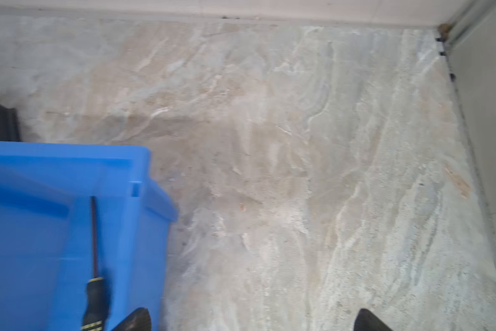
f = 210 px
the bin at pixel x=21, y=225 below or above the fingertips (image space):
above
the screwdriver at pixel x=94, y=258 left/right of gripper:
left
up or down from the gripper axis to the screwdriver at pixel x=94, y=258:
down
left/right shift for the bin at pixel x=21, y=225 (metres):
0.23 to the left
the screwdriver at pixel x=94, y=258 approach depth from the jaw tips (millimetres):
139
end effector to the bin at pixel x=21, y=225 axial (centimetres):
12
